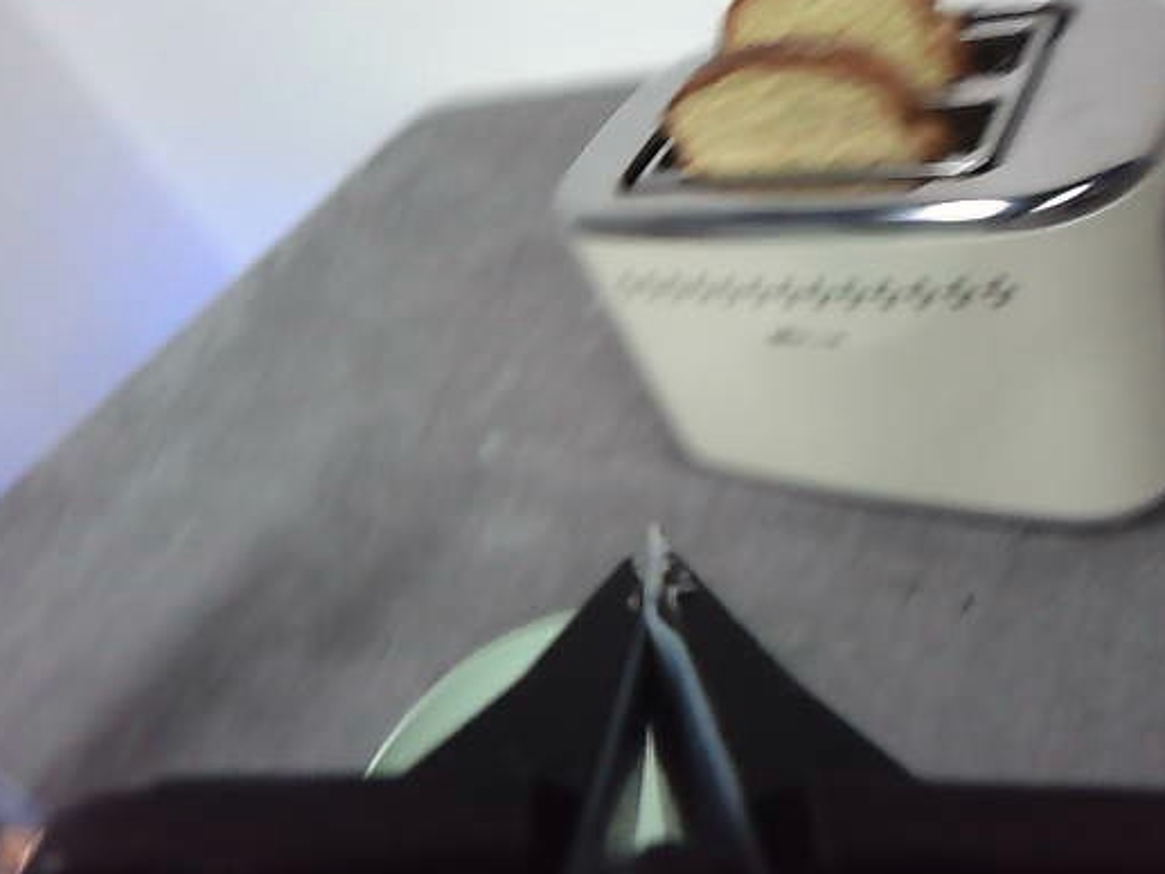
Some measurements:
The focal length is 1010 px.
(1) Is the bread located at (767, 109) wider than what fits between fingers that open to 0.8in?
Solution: yep
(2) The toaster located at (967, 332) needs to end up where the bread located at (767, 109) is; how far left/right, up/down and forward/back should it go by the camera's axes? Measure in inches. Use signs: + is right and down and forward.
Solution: (-2.8, -3.3, 0.5)
